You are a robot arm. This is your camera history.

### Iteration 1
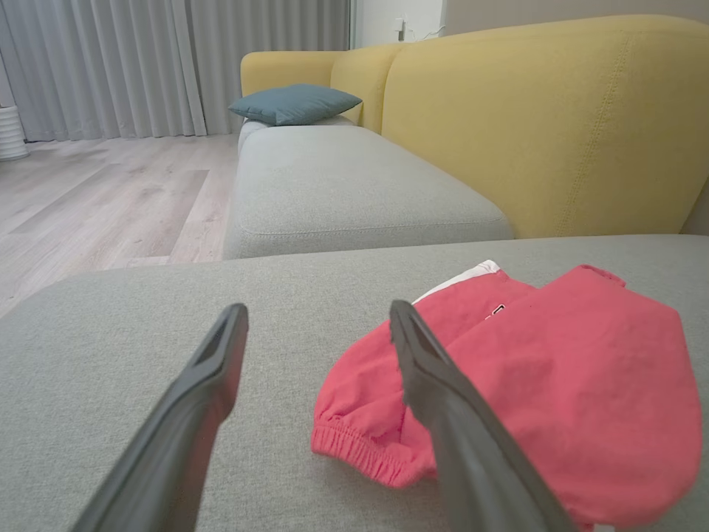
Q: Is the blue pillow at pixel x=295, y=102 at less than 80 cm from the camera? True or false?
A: false
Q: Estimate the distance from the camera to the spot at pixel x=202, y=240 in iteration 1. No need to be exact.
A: 136 cm
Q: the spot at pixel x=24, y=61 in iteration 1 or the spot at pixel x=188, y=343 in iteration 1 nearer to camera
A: the spot at pixel x=188, y=343 in iteration 1

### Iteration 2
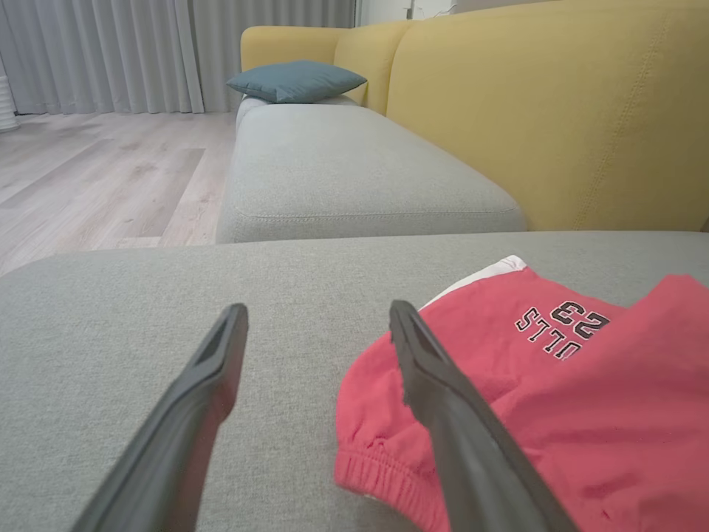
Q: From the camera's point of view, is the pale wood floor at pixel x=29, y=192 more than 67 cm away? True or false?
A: true
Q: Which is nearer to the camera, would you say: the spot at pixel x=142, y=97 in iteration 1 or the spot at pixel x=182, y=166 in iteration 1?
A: the spot at pixel x=182, y=166 in iteration 1
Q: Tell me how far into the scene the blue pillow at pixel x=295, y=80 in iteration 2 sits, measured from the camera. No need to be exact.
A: 155 cm
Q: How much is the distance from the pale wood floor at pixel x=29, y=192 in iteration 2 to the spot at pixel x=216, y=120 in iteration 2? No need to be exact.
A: 187 cm
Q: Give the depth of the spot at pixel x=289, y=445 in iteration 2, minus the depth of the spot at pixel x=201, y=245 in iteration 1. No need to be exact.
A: -112 cm
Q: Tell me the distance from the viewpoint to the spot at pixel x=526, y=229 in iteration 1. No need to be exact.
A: 77 cm
